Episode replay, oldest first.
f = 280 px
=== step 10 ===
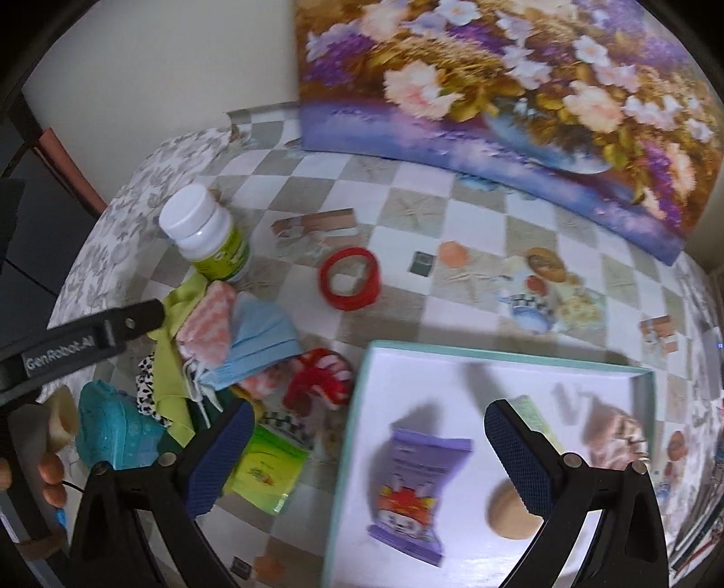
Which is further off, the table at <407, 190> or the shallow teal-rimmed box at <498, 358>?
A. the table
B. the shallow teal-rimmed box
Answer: A.
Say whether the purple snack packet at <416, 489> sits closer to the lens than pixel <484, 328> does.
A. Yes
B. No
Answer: A.
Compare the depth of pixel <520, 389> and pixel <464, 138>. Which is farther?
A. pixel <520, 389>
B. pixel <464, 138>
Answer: B.
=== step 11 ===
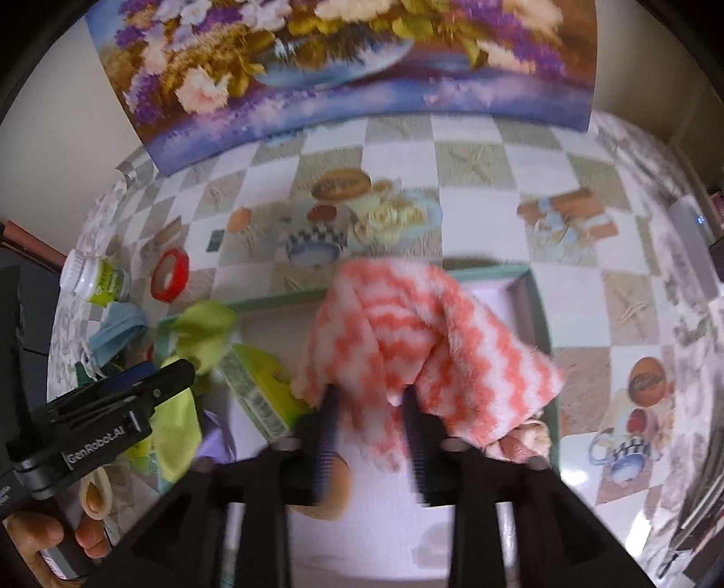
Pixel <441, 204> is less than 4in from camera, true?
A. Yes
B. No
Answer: B.
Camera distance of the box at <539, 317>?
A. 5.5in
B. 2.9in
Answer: A.
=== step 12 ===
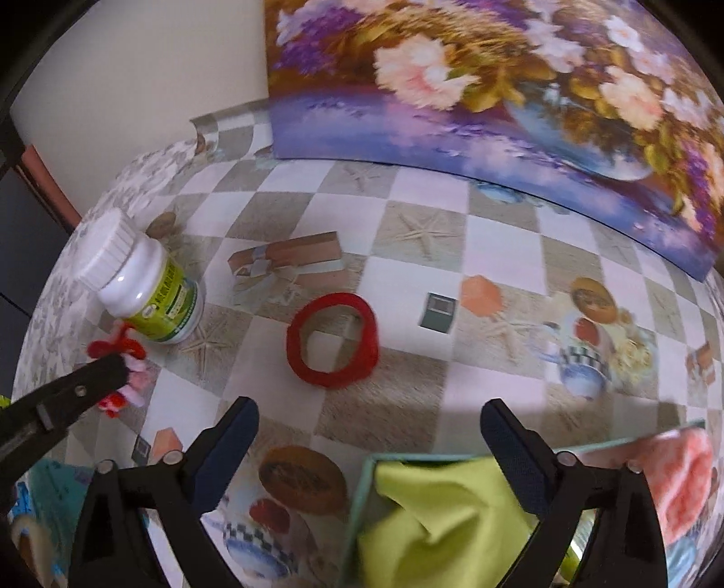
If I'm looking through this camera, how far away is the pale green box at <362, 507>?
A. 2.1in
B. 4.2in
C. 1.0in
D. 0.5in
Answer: B.
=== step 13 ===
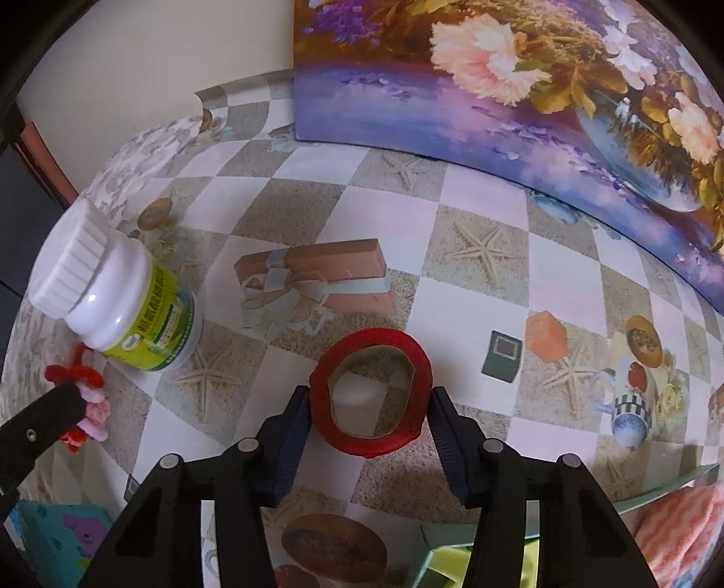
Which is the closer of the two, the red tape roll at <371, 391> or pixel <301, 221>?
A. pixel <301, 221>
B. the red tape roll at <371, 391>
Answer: B.
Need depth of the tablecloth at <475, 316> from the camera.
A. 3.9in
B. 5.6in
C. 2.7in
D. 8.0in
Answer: B.
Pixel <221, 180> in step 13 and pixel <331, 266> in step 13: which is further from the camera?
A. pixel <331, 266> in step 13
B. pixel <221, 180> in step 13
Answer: B.
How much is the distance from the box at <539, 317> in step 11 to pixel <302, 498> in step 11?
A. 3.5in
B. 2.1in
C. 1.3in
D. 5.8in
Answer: D.
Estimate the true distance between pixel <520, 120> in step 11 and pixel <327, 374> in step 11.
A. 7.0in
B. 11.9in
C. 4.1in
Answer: B.
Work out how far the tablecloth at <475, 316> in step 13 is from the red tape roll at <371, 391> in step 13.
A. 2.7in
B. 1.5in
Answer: A.
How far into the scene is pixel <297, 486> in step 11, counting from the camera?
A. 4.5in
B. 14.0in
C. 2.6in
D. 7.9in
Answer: C.
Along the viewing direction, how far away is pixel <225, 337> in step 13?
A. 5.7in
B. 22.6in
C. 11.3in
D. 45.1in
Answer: A.
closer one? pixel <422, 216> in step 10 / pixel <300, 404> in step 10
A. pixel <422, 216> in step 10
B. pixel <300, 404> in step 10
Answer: B.
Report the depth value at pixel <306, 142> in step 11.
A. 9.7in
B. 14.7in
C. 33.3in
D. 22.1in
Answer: A.
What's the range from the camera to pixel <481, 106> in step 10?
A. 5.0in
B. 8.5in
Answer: B.
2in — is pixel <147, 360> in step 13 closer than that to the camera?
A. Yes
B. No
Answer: B.
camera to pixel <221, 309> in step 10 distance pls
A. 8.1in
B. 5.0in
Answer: A.
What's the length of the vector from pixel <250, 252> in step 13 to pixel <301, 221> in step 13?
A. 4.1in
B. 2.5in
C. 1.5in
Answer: C.
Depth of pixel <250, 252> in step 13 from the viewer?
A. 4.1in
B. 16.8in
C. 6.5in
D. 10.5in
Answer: C.
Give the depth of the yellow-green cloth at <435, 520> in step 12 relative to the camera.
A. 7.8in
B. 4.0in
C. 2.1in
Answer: B.
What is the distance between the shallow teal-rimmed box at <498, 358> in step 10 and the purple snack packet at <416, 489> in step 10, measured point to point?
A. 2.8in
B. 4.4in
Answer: B.
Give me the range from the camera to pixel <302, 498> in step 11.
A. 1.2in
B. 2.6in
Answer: B.
